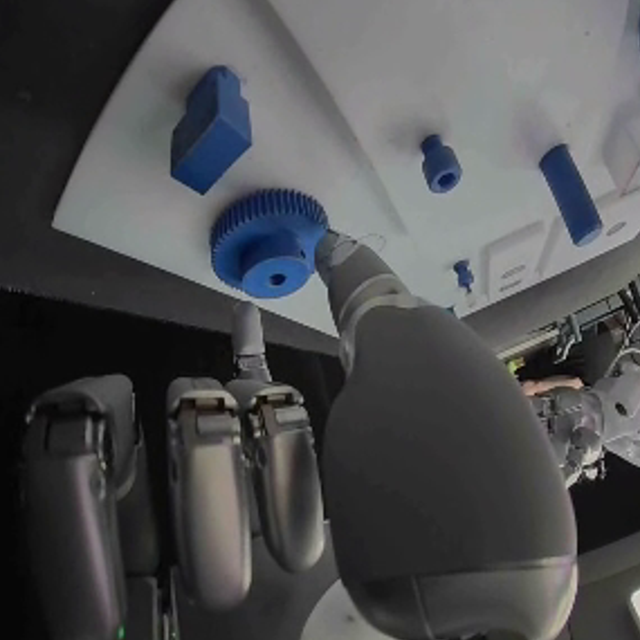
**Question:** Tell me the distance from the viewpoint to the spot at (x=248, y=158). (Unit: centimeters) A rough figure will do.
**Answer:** 11 cm, roughly.

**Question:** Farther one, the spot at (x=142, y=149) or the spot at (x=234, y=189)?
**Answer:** I think the spot at (x=234, y=189).

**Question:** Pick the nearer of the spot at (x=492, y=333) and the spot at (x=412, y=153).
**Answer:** It looks like the spot at (x=412, y=153) is nearer.

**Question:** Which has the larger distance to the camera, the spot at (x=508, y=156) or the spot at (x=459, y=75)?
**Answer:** Probably the spot at (x=508, y=156).

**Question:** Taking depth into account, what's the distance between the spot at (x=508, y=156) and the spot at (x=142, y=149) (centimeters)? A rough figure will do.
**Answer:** ~15 cm

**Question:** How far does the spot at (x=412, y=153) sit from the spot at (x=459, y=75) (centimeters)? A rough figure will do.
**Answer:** The distance is about 3 cm.

